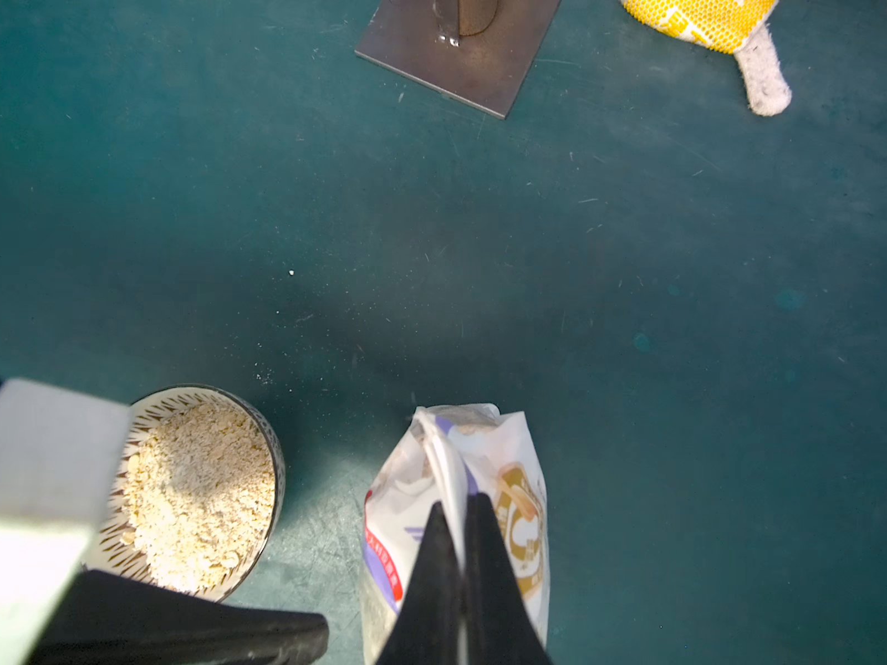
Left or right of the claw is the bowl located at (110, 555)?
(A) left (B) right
(A) left

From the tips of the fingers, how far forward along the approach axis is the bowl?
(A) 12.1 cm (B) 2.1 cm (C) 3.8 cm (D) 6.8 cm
(D) 6.8 cm

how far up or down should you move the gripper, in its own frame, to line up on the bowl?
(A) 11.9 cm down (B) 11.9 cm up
(A) 11.9 cm down

